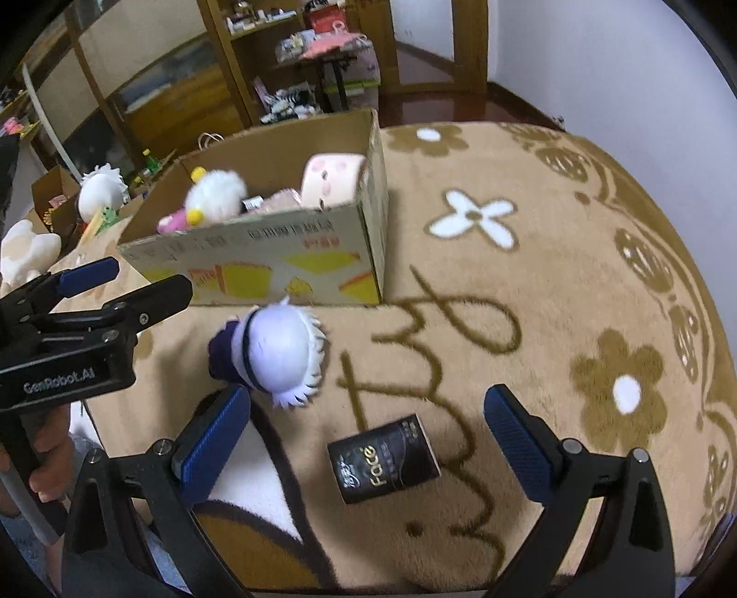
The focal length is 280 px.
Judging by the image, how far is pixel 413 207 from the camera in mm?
284

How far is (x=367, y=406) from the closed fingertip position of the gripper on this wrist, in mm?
76

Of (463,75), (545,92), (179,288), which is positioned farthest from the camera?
(463,75)

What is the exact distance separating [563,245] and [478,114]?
1621mm

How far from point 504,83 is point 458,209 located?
1.95m

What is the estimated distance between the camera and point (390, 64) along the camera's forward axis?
51.79 inches

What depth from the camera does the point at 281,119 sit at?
1006 millimetres

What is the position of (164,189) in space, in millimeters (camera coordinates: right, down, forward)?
(-227, -129, 238)

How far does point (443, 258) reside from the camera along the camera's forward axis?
0.24m

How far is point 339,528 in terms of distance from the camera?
154 mm

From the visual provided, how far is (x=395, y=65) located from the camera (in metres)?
1.32

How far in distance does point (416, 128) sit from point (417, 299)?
298 mm

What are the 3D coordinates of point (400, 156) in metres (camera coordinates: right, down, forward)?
(0.042, -0.195, 0.335)

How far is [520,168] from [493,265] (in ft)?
0.57

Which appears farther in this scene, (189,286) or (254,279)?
(254,279)

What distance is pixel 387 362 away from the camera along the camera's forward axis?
210 mm

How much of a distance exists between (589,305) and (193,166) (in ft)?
1.44

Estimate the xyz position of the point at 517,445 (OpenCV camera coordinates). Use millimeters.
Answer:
(49, 46, 75)

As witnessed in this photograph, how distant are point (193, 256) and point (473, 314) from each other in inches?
8.81

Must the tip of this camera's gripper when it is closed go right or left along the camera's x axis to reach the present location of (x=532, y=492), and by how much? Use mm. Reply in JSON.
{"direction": "right", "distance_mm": 49}

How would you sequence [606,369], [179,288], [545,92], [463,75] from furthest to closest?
[463,75] > [545,92] > [606,369] > [179,288]

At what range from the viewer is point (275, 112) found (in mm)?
1004

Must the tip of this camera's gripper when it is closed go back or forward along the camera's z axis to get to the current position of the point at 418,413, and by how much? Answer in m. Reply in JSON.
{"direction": "forward", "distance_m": 0.058}

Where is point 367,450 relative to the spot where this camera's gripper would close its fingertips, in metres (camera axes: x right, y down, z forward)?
(-0.001, 0.054, 0.032)

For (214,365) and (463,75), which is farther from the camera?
(463,75)

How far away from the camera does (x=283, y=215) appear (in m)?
0.15

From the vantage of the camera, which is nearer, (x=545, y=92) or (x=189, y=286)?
(x=189, y=286)
